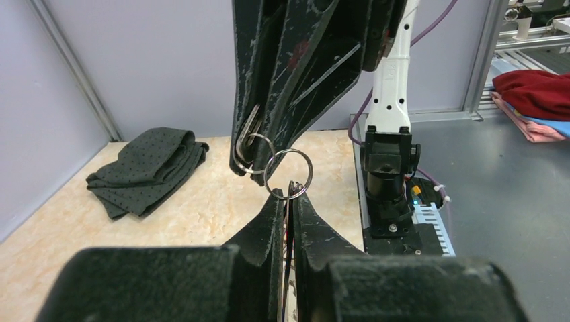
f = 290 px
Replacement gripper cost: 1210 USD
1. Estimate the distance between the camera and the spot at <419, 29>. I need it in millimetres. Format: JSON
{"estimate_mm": 641}
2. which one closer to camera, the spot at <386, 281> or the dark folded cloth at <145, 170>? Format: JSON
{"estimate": "spot at <386, 281>"}
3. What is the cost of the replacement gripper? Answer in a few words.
1210 USD
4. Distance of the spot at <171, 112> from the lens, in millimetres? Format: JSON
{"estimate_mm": 838}
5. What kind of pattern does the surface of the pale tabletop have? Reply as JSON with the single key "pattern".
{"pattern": "wood grain"}
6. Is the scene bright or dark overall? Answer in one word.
Bright
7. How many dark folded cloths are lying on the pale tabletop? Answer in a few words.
One cloth
